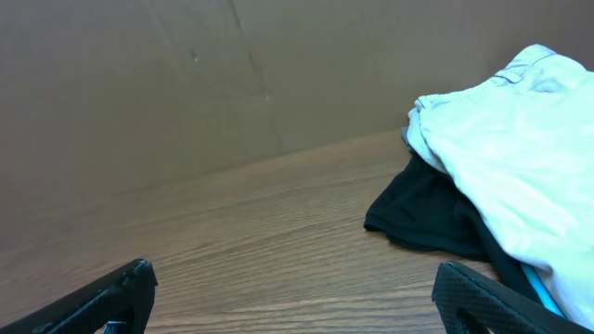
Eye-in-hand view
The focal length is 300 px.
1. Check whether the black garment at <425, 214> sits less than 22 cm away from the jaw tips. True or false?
False.
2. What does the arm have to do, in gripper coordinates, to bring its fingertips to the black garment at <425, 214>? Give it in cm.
14.5 cm right, 11.8 cm down, 21.1 cm forward.
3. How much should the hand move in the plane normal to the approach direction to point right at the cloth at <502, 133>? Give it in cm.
24.1 cm right, 3.9 cm down.
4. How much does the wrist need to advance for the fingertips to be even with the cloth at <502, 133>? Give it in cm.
26.3 cm.
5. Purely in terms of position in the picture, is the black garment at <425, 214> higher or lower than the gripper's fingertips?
Higher.
